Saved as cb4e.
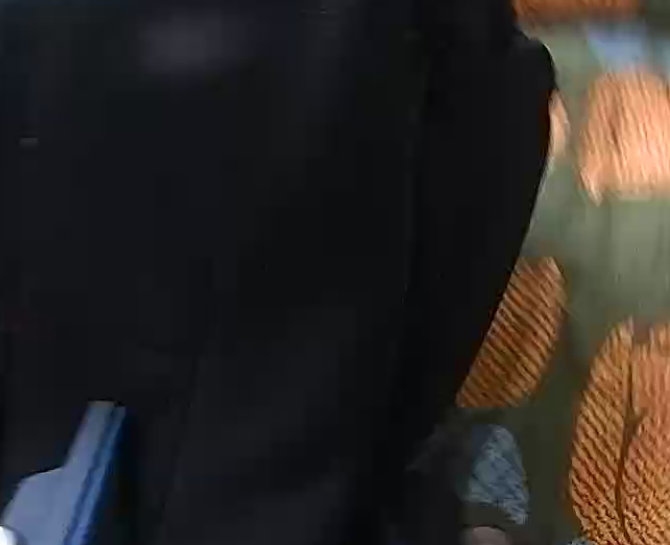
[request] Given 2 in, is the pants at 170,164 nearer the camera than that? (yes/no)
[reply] no
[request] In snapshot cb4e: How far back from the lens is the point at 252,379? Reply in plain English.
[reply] Roughly 3.8 in from the viewpoint.
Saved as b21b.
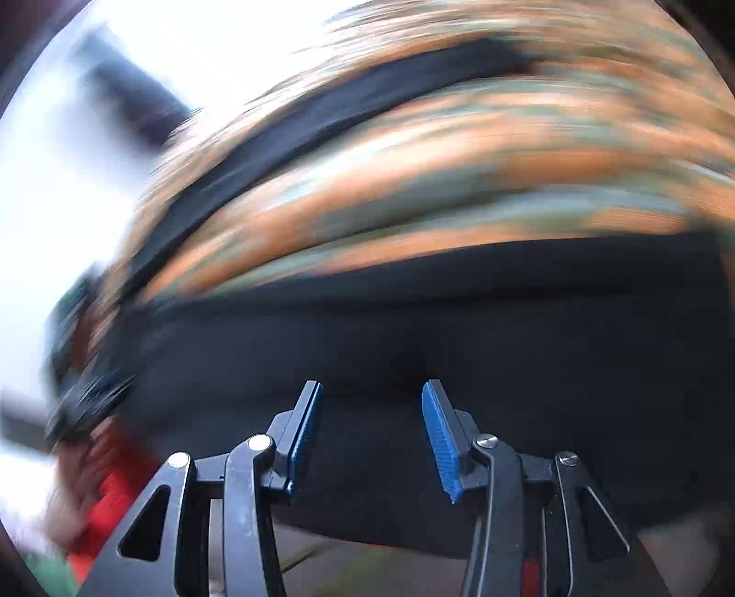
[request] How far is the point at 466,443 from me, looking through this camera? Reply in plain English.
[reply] It's about 2.7 in away.
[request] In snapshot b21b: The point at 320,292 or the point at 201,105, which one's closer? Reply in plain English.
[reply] It looks like the point at 320,292 is nearer.
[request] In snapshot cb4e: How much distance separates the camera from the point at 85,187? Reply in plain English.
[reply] Its depth is about 4.6 in.
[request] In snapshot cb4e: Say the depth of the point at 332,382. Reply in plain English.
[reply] About 3.6 in.
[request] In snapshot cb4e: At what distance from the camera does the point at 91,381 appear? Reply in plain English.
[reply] Looks like 4.7 in.
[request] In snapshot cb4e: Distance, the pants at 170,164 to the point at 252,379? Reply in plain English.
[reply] roughly 1.5 in
